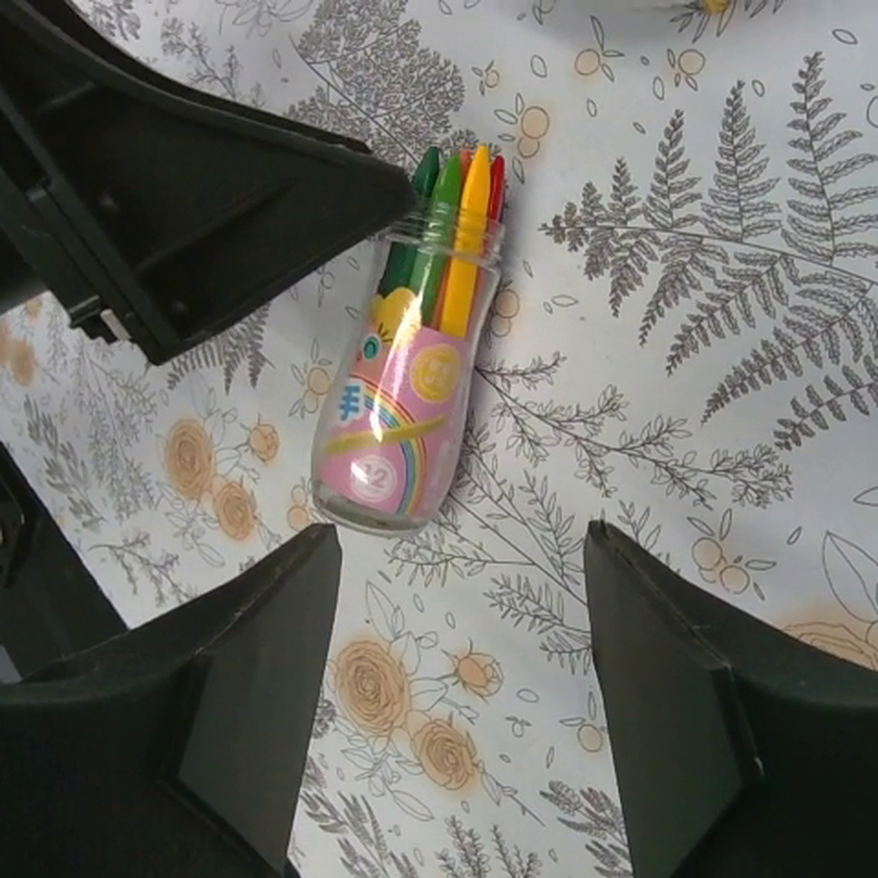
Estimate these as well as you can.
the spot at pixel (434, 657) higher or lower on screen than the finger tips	Lower.
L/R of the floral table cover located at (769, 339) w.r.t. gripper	Right.
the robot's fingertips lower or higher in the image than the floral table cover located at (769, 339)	Lower.
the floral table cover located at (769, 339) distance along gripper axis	0.07 meters.
